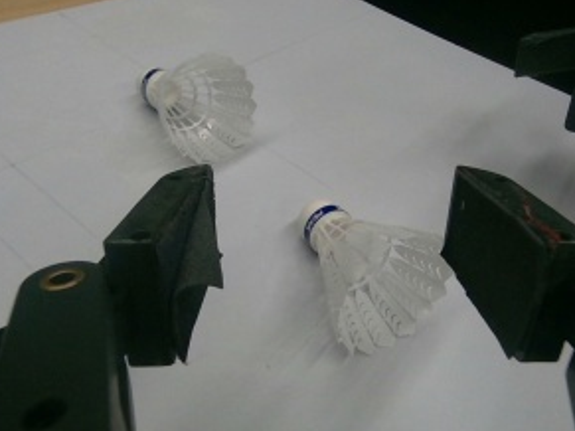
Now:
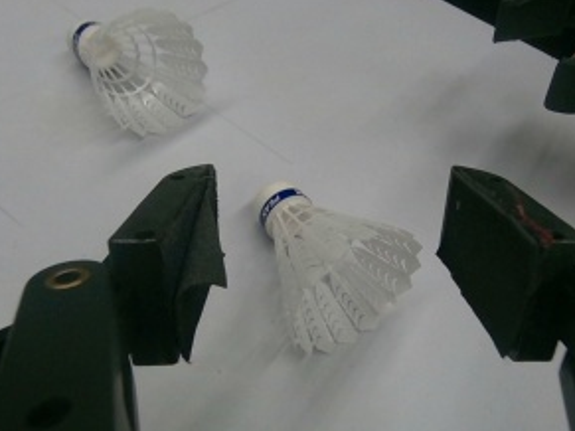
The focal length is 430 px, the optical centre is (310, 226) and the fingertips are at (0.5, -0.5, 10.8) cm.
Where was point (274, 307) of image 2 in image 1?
[317, 312]
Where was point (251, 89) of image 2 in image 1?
[294, 125]
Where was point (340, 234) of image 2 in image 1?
[378, 245]
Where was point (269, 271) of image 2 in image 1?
[313, 280]
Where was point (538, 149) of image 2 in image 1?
[564, 178]
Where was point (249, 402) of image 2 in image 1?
[296, 396]
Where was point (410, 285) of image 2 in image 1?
[444, 292]
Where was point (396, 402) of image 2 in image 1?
[435, 403]
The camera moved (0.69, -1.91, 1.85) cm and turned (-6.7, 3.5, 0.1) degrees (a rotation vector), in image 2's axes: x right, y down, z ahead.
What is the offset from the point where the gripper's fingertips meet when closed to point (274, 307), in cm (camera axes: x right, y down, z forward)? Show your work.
In image 1: (317, 312)
Lens distortion: small
Corrected for the turn = (317, 312) rotated by (6.7, -3.5, -0.1) degrees = (291, 261)
Disparity in y = 261 − 307 = -46 px
Pixels from centre = 261 − 226 = 35 px
Depth = (focal length × move down − pixels from centre × move ahead) / disparity = (430 × (-1.91) − 35 × 1.85) / (-46) = (-821.3 − 64.75) / (-46) = -886.05 / (-46) = 19.3 cm
Right of the camera = (x − centre x) × depth / focal length = (274 − 310) × 19.3 / 430 = -1.6 cm
Down from the camera = (y − centre y) × depth / focal length = (307 − 226) × 19.3 / 430 = 3.6 cm
From the fingertips = (right, down, depth) − fingertips = (-1.6, 3.6, 19.3) − (0.5, -0.5, 10.8) = (-2.1, 4.1, 8.5) cm
Between the fingers? no
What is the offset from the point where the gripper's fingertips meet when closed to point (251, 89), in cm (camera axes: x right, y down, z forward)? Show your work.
In image 1: (294, 125)
Lens distortion: small
Corrected for the turn = (294, 125) rotated by (6.7, -3.5, -0.1) degrees = (266, 70)
Disparity in y = 70 − 89 = -19 px
Pixels from centre = 70 − 226 = -156 px
Depth = (focal length × move down − pixels from centre × move ahead) / disparity = (430 × (-1.91) − (-156) × 1.85) / (-19) = (-821.3 − (-288.6)) / (-19) = -532.7 / (-19) = 28.0 cm
Right of the camera = (x − centre x) × depth / focal length = (251 − 310) × 28.0 / 430 = -3.8 cm
Down from the camera = (y − centre y) × depth / focal length = (89 − 226) × 28.0 / 430 = -8.9 cm
From the fingertips = (right, down, depth) − fingertips = (-3.8, -8.9, 28.0) − (0.5, -0.5, 10.8) = (-4.3, -8.4, 17.2) cm
Between the fingers? no
